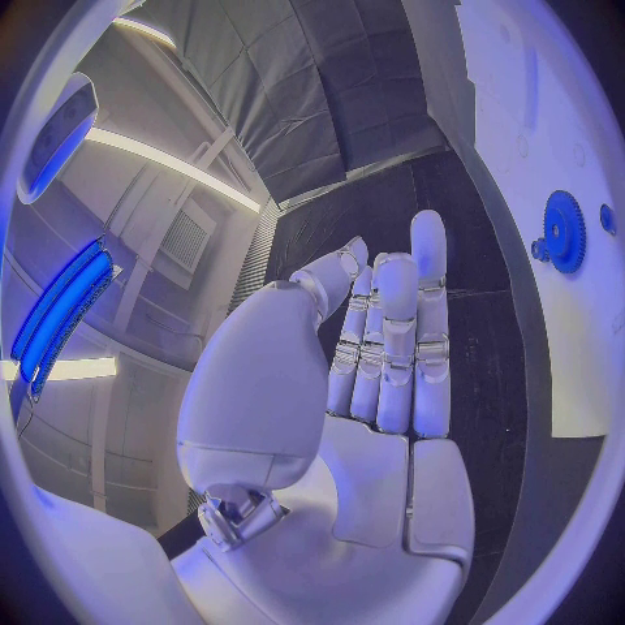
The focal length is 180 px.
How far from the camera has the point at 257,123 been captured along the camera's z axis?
2.489 ft

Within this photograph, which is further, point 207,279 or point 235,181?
point 235,181

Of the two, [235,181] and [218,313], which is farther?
[235,181]

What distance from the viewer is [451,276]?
0.605 meters

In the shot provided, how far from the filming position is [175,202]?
112.7 centimetres

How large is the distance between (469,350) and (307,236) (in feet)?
3.263

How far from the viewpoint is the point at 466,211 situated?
58.4 cm

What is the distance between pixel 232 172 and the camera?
188.0 centimetres

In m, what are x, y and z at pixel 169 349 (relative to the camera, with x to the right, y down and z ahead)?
(-1.303, 0.254, 1.257)

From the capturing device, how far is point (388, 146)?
2.537 feet

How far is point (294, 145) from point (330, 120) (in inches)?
9.79

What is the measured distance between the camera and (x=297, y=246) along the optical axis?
1.110 meters

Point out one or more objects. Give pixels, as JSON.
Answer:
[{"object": "gear", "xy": [564, 231]}]

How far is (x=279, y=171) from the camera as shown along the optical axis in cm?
102.5

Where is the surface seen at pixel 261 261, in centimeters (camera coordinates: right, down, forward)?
(-42.0, -32.7, 130.0)

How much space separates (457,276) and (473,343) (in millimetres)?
225

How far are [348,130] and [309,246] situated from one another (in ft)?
1.936

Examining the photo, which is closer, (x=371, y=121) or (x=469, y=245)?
(x=469, y=245)
